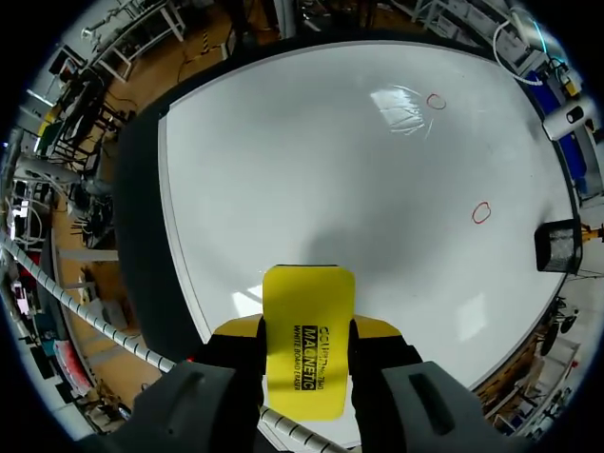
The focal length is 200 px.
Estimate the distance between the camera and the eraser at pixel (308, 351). That's 8.7 cm.
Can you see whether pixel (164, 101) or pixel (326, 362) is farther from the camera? I think pixel (164, 101).
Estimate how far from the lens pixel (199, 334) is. Approximately 18.9 cm.
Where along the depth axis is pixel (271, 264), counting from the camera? I'd estimate 18.8 cm.
